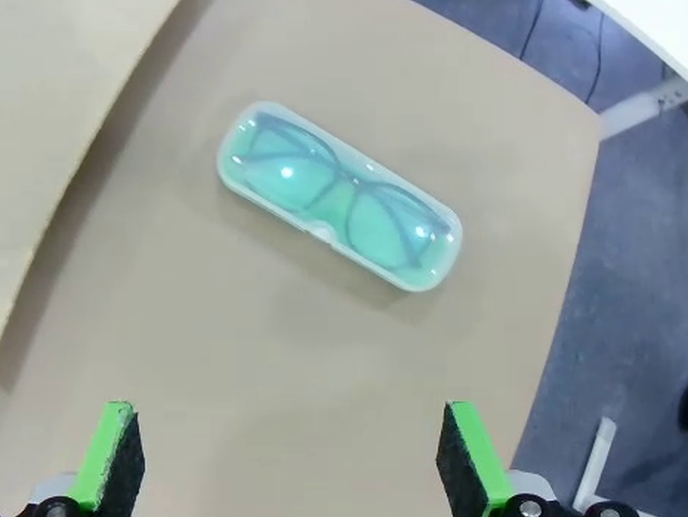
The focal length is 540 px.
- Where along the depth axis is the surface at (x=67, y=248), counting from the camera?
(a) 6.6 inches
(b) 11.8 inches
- b
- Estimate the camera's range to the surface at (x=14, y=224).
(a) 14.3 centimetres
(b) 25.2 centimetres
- b
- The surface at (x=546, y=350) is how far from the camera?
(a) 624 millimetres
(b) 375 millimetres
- b
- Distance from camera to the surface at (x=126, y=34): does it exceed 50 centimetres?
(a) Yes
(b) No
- b
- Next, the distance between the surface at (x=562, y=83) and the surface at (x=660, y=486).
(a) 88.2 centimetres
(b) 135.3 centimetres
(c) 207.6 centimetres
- b
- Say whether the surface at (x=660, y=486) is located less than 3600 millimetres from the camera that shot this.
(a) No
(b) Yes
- b
